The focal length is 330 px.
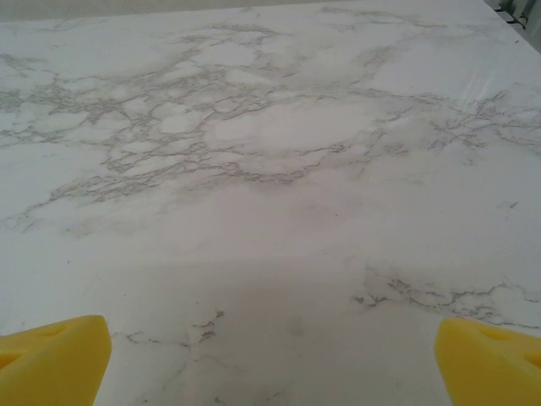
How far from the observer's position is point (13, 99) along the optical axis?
274 mm

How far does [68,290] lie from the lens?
0.167m

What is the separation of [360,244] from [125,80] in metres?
0.240

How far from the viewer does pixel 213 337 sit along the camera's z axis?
15.1 centimetres

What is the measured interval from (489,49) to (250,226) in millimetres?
277

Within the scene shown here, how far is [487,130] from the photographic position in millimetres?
229

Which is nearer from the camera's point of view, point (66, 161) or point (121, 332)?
point (121, 332)

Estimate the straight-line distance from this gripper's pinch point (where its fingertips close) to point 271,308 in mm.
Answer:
66

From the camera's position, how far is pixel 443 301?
6.18 inches

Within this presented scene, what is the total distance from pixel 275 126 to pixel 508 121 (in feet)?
0.543

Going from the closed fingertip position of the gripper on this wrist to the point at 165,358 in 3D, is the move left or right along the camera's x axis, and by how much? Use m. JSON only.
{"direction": "left", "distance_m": 0.047}

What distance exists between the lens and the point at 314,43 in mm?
312

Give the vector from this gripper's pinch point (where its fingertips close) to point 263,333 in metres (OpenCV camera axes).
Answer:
(-0.004, 0.022, 0.058)

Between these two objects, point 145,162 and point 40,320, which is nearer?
point 40,320

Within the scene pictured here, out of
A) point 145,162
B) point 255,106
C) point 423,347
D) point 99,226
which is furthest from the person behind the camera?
point 255,106

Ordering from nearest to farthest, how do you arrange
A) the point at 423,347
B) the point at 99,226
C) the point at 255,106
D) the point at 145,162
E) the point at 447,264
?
the point at 423,347 < the point at 447,264 < the point at 99,226 < the point at 145,162 < the point at 255,106

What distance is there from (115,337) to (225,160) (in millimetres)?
121

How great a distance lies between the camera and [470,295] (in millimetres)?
158

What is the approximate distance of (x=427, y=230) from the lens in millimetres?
181

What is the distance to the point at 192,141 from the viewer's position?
0.233m

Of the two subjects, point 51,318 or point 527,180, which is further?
point 527,180

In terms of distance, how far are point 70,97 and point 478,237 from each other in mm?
311

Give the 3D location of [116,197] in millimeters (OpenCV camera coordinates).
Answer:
(-95, -5, 204)

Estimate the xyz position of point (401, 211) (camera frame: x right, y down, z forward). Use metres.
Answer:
(0.075, 0.003, 0.189)

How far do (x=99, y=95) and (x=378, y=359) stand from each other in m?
0.278

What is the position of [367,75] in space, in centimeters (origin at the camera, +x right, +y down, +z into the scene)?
(8.1, -10.8, 27.6)

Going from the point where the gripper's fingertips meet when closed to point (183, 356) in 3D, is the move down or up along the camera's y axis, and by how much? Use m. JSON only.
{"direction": "down", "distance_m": 0.031}
